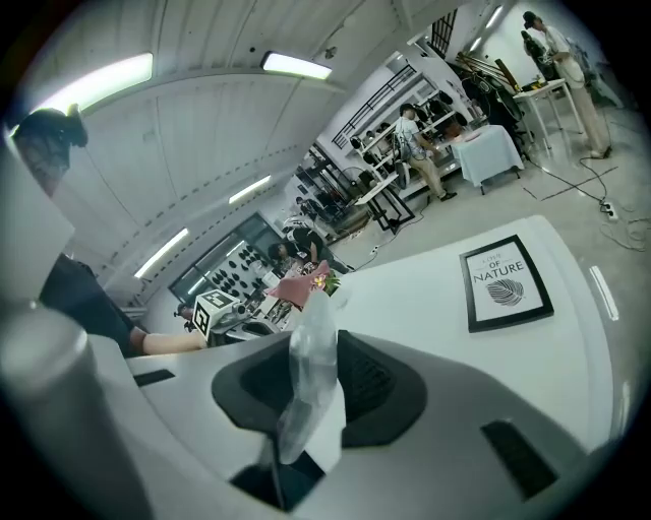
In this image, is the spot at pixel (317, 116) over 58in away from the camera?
Yes.
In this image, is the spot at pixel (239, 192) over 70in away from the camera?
Yes.
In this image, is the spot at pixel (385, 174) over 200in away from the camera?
No.
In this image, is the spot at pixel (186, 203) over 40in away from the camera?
Yes.
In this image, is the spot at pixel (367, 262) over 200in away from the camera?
No.
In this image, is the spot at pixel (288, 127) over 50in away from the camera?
Yes.
